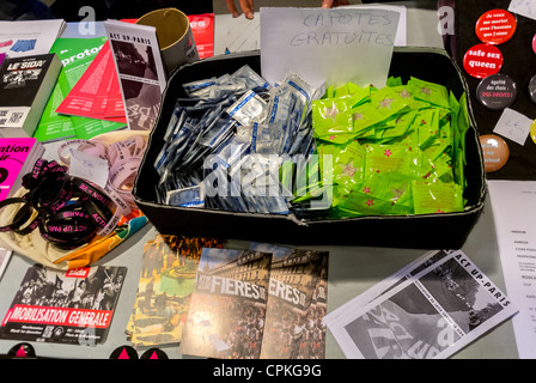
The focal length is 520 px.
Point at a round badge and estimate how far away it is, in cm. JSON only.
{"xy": [482, 61], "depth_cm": 76.6}
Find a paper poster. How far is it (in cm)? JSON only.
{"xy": [328, 44], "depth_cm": 70.4}
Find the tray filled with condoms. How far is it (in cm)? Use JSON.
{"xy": [315, 156], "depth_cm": 68.3}
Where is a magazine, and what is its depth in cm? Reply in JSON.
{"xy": [421, 310], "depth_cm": 64.8}
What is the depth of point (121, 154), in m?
0.743
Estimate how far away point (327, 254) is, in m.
0.686
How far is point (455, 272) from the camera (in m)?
0.666
